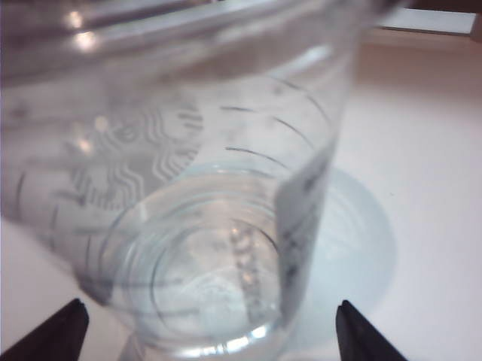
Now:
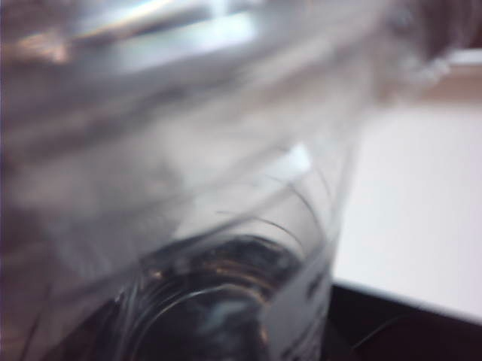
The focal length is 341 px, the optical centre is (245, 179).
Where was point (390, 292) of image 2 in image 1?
out of view
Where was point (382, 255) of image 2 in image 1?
out of view
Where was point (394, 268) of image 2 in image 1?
out of view
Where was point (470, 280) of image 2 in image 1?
out of view
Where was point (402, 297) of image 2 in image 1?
out of view
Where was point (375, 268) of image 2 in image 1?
out of view
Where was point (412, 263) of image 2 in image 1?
out of view
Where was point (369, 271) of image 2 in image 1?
out of view
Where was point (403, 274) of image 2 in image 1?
out of view
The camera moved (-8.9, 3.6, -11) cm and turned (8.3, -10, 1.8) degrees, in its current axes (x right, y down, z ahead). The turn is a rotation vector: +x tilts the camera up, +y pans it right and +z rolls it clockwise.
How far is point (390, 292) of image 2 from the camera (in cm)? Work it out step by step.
In image 1: out of view, so can't triangulate
Depth ≈ 19.5 cm
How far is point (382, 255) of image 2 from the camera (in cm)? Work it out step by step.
In image 1: out of view, so can't triangulate
Depth ≈ 21.7 cm
